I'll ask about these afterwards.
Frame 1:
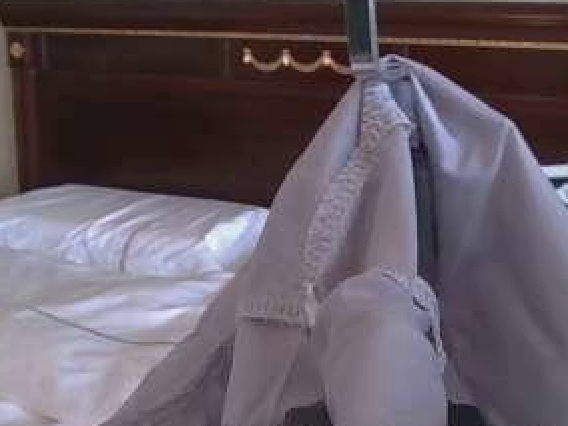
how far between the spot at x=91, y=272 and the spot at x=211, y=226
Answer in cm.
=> 36
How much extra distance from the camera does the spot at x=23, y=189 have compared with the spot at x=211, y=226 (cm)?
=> 59
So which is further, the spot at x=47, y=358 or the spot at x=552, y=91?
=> spot at x=552, y=91
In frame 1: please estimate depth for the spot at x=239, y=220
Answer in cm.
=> 193
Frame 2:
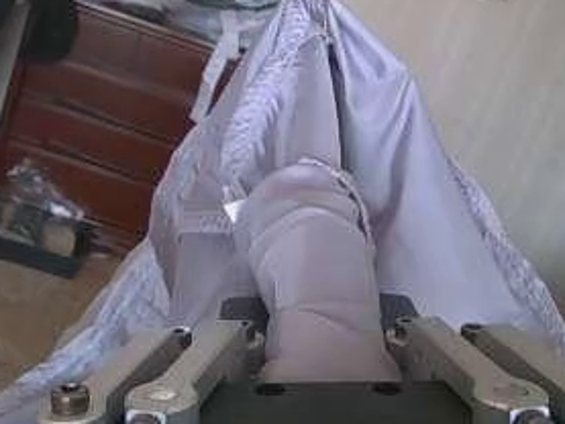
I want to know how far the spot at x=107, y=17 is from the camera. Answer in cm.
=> 279
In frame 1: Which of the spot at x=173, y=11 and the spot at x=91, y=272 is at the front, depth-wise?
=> spot at x=91, y=272
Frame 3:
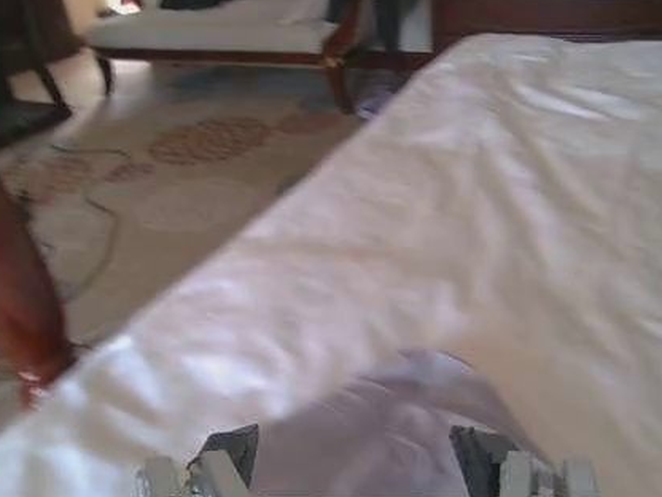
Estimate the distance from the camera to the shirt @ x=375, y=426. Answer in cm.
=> 42
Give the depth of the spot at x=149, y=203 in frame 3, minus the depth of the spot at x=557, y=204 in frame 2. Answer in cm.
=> -131
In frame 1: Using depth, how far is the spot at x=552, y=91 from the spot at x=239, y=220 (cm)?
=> 78
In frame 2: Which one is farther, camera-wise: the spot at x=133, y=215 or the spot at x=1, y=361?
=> spot at x=133, y=215
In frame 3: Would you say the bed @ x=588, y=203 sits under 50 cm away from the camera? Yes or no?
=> no
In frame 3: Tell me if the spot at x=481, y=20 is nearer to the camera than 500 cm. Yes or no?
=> yes
